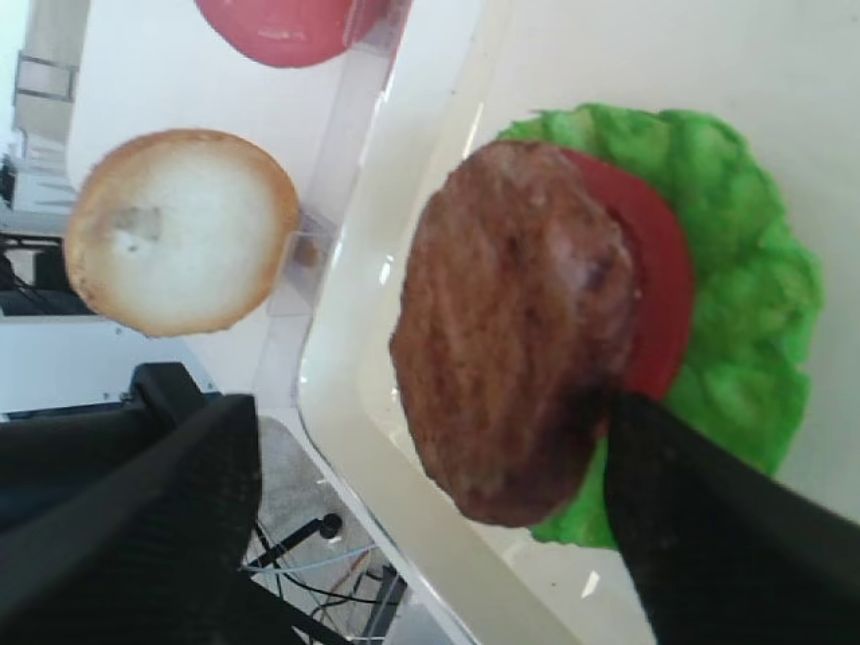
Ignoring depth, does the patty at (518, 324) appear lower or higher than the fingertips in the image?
The patty at (518, 324) is higher in the image.
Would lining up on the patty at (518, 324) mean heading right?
yep
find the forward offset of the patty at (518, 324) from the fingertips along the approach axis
I'd say 1.1 cm.
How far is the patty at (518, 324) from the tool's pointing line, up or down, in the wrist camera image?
About 1.8 cm up.
